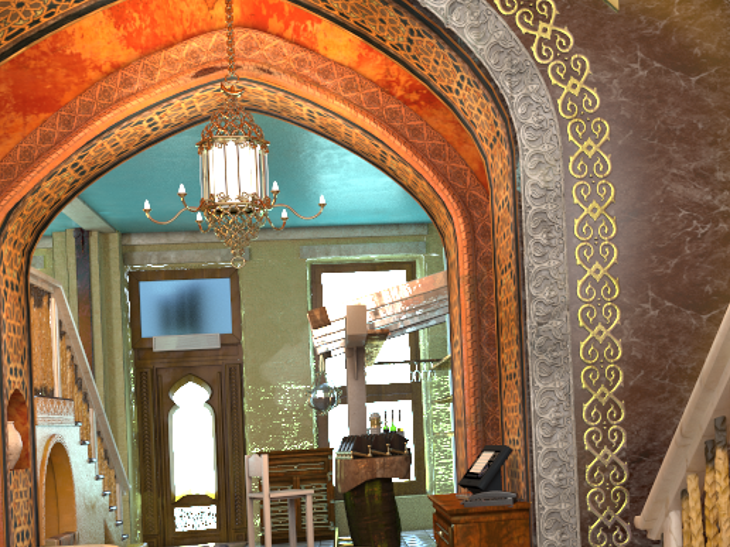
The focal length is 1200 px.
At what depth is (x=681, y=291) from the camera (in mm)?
6634

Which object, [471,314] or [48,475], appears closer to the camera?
[471,314]

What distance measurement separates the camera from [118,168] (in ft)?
44.5

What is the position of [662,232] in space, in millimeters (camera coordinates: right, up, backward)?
(1662, 236, -6679)

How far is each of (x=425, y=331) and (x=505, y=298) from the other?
411 inches

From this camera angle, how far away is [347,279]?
58.4 feet

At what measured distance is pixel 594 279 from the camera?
664cm

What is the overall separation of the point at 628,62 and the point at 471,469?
8.36ft

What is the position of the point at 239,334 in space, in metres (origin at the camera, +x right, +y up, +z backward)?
(-1.74, -0.89, -17.64)

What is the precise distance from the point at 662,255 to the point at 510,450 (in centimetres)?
143

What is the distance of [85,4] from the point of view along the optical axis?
25.5ft

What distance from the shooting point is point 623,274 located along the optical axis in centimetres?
664

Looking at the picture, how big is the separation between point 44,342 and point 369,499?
339 centimetres

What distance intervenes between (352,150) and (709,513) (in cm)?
674

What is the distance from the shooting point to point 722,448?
4.67 metres

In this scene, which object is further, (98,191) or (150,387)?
(150,387)

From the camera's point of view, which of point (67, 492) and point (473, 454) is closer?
point (473, 454)

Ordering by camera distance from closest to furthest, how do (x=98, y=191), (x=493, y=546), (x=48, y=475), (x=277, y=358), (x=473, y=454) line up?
(x=493, y=546)
(x=473, y=454)
(x=48, y=475)
(x=98, y=191)
(x=277, y=358)

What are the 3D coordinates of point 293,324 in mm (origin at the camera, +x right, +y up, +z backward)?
(-987, -749, -17581)

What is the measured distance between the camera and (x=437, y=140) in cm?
997

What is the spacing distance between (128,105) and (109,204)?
19.0 ft

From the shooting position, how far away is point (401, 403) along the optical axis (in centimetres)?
1755

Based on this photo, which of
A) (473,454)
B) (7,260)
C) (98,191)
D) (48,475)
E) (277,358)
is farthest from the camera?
(277,358)
